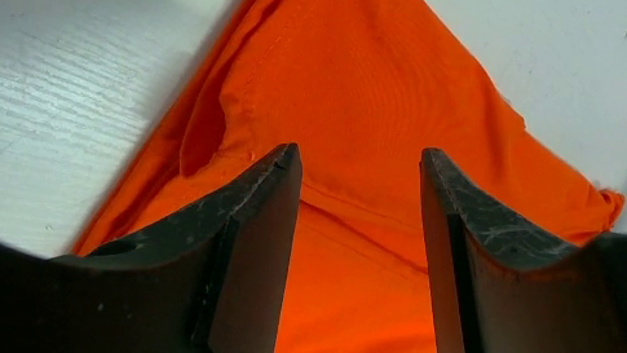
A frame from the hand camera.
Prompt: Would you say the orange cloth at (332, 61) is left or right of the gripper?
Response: left

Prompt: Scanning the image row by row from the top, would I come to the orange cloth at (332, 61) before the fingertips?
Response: yes

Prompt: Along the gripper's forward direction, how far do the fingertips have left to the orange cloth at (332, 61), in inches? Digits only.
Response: 2.8

